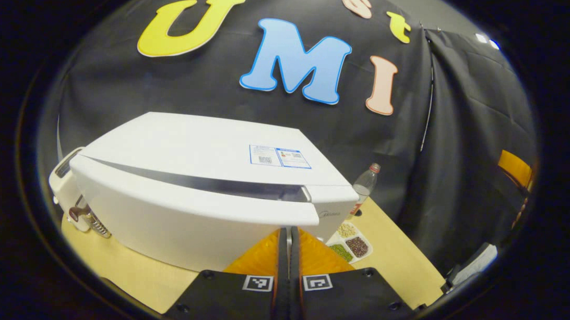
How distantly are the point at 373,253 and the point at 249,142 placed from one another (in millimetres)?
489

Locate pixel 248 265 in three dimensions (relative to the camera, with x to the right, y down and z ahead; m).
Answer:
(-0.023, 0.075, 0.083)

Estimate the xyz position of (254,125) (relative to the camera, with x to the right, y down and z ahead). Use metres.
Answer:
(-0.072, -0.092, 0.380)

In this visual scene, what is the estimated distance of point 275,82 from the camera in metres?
0.473

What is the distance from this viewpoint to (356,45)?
46.8cm

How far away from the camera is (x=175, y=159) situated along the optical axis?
173 millimetres

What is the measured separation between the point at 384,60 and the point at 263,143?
71.6cm

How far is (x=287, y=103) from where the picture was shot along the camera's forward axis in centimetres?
51.9

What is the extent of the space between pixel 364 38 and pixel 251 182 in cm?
76.3

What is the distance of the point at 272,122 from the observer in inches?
21.01

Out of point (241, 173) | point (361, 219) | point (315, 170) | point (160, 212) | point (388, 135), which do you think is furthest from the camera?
point (388, 135)

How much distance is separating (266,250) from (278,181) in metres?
0.100

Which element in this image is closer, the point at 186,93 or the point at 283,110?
the point at 186,93

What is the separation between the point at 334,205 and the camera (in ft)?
0.623

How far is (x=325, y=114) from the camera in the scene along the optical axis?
1.876 feet

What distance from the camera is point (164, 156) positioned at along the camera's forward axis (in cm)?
16.9

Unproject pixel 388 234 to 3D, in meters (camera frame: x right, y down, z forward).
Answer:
(0.366, 0.305, 0.457)

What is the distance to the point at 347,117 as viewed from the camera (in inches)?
23.54

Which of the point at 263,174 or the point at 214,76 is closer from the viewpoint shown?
the point at 263,174

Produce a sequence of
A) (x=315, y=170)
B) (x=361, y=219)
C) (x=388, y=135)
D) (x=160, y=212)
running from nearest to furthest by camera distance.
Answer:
1. (x=160, y=212)
2. (x=315, y=170)
3. (x=361, y=219)
4. (x=388, y=135)

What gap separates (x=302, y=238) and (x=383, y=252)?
0.469 m

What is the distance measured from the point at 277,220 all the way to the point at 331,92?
556 millimetres

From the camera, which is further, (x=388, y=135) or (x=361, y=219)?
(x=388, y=135)
